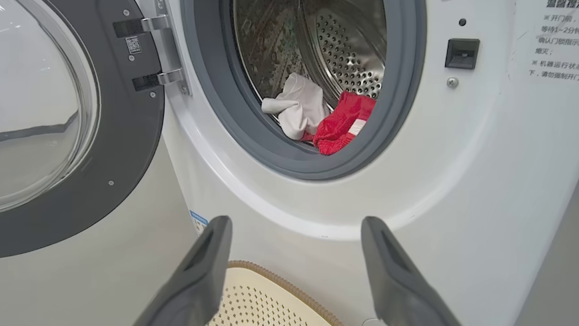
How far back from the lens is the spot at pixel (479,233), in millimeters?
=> approx. 288 mm
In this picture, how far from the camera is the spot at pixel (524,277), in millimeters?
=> approx. 277 mm
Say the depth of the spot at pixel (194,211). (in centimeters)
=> approx. 68.7 cm
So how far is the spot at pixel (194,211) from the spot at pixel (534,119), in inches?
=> approx. 23.8 in
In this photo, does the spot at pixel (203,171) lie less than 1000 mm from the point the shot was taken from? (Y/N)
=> Y
